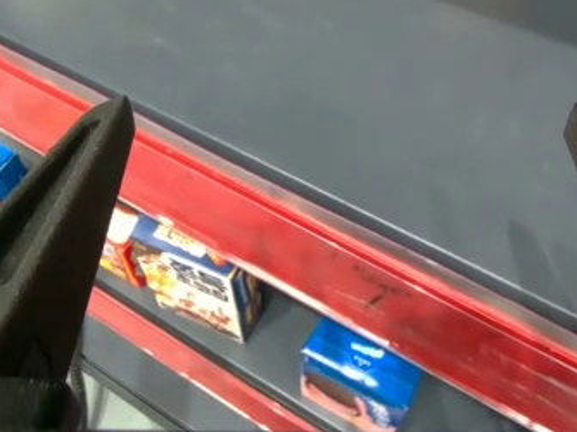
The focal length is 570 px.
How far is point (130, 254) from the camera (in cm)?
60.5
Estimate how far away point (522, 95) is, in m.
0.29
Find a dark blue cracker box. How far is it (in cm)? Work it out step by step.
Position in the image: (360, 379)
Endpoints: (303, 351), (408, 407)
Size in the image = √((408 − 303)² + (407 − 351)²) = 119 px
Real size ≈ 9.8 cm
Depth = focal length × real size / size in the image = 570 × 9.8 / 119 = 46.9 cm
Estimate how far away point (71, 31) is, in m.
0.31
